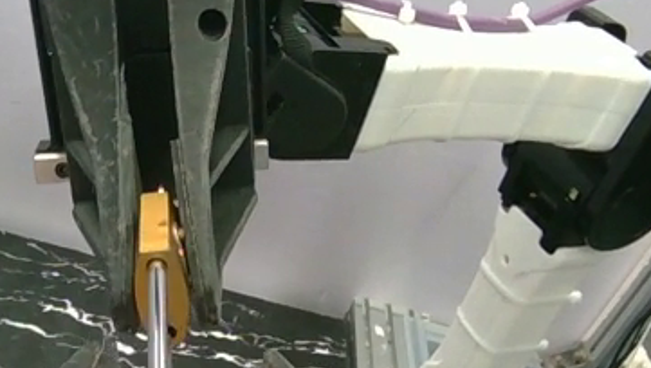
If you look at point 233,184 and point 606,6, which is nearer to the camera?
point 233,184

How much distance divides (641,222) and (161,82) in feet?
1.248

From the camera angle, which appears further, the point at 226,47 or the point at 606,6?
the point at 606,6

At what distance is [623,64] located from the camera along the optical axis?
1.509 feet

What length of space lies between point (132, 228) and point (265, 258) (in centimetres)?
74.5

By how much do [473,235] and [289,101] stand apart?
0.629 meters

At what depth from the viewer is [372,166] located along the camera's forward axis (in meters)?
0.886

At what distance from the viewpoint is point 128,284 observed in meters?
0.192

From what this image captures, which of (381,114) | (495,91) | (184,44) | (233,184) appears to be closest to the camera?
(184,44)

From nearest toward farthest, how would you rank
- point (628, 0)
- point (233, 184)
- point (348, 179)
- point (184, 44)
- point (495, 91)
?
1. point (184, 44)
2. point (233, 184)
3. point (495, 91)
4. point (628, 0)
5. point (348, 179)

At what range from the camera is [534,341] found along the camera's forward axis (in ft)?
1.983

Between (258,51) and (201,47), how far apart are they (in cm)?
4.7

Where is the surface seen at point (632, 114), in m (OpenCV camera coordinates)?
(0.167, -0.037, 0.473)

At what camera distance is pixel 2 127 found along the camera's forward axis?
0.839 meters

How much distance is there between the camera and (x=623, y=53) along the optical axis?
471 millimetres

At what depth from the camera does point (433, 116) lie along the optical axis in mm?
413

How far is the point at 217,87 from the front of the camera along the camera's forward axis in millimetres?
214

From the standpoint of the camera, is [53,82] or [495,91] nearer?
[53,82]

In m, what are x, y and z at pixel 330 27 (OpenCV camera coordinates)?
(0.001, -0.072, 0.376)

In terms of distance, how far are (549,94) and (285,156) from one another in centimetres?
16.1

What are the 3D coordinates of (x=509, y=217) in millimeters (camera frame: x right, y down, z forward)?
(123, 24, 565)

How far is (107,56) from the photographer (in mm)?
210
